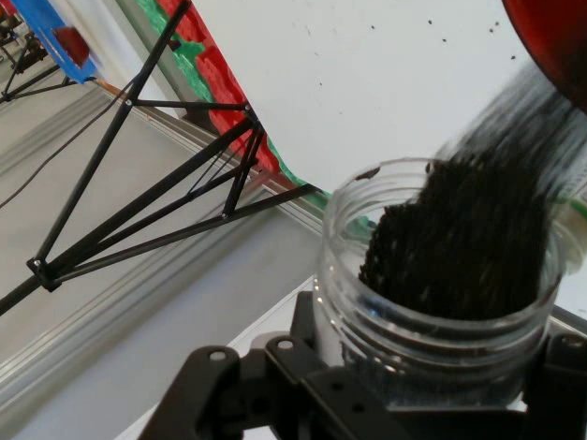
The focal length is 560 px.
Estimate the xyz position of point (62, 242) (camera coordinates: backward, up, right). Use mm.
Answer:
(-1617, -63, -656)

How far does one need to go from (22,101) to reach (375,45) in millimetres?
3022

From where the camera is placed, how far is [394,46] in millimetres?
428

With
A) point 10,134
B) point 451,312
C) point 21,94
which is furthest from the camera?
point 21,94

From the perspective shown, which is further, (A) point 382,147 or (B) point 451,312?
(A) point 382,147

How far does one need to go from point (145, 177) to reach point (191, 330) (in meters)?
0.835

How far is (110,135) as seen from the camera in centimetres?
89.9

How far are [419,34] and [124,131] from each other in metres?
1.864

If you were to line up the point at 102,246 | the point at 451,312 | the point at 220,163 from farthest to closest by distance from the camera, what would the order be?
the point at 220,163 > the point at 102,246 > the point at 451,312

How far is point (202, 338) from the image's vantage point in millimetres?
997

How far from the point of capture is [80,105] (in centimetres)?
263.2

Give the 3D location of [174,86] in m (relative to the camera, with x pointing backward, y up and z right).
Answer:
(-1.318, 0.310, -0.276)

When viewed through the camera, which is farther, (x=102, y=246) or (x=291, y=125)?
(x=102, y=246)

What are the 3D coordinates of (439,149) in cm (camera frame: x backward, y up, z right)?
(-47.2, 5.9, 12.1)

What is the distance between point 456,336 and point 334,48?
42.2 centimetres

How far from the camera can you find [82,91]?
9.087ft

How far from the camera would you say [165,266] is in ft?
3.761

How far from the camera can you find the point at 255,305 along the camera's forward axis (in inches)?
39.52

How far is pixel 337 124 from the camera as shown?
1.991 feet

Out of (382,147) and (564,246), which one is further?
(382,147)

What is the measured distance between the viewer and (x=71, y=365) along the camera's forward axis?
1100 millimetres

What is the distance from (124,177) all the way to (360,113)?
1.395 m

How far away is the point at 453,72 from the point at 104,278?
1.015m
